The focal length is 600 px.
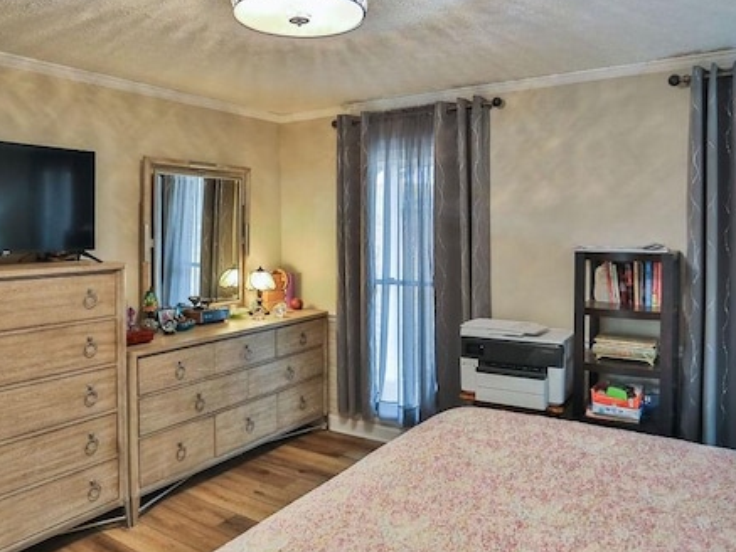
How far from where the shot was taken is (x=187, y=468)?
11.2 feet

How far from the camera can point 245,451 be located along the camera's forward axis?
3873 millimetres

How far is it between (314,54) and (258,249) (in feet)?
5.90

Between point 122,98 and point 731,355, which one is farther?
point 122,98

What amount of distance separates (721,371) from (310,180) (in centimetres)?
287

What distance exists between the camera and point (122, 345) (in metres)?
3.00

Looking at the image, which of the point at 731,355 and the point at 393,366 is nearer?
the point at 731,355

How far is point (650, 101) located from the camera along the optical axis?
316 centimetres

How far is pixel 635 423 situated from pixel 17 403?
290 centimetres

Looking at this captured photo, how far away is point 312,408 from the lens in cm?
434

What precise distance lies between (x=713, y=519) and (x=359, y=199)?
2.92 meters

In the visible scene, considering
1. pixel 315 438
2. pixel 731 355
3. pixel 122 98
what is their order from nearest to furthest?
pixel 731 355 → pixel 122 98 → pixel 315 438

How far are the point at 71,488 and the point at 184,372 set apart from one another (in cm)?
79

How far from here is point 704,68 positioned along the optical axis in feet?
9.75

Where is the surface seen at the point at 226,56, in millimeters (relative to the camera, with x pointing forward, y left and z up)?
(2971, 707, 1097)

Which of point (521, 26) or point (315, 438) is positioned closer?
point (521, 26)

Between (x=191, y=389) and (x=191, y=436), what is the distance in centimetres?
27

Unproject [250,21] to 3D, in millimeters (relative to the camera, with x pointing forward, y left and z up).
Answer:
(1888, 375, 810)

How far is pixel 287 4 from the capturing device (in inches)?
70.1

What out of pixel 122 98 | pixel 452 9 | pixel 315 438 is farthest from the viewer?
pixel 315 438

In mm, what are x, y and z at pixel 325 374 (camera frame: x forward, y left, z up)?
(4451, 314, -730)

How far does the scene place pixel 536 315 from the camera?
3.58 meters

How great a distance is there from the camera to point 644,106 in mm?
3183
